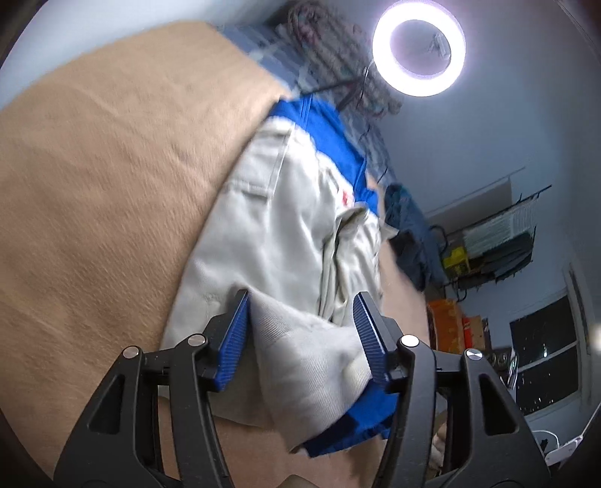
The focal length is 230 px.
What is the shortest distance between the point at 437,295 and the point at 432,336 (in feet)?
3.18

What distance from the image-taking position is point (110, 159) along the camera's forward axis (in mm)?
134

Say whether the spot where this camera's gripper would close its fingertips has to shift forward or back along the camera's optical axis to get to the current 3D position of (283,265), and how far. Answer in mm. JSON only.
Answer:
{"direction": "forward", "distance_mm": 90}

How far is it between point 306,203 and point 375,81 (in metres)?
0.99

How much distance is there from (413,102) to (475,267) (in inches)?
75.72

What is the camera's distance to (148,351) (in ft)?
0.38

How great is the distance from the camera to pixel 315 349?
118mm

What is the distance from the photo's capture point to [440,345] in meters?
1.46

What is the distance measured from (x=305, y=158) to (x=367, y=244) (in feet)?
0.60

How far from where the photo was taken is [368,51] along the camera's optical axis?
74.8cm

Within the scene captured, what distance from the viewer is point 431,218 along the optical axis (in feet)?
7.19

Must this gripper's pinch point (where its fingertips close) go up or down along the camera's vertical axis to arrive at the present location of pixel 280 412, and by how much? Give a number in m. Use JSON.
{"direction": "down", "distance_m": 0.060}

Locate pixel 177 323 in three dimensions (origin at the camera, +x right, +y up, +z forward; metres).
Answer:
(-0.084, -0.059, 0.132)

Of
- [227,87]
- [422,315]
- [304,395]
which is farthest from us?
[422,315]

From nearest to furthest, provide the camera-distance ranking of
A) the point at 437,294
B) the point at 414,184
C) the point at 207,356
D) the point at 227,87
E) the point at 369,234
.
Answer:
the point at 207,356
the point at 227,87
the point at 369,234
the point at 414,184
the point at 437,294

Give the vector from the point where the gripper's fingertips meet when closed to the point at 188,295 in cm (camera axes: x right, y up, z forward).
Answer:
(-7.9, -0.7, 1.4)

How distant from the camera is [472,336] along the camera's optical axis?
1.53m

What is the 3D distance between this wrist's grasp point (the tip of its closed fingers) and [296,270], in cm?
10.2

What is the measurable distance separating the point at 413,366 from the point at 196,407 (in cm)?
6.9

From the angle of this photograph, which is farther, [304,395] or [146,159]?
[146,159]

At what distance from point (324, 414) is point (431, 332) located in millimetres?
1960

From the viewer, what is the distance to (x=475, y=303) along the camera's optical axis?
7.838 ft

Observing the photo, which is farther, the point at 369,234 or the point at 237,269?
the point at 369,234

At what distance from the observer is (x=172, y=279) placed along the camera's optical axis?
0.500 feet

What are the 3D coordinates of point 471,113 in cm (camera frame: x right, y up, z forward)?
(133.3, 96.9, 123.9)

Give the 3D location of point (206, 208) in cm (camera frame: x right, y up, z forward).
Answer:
(-8.8, 2.6, 20.0)

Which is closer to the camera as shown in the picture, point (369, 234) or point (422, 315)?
point (369, 234)
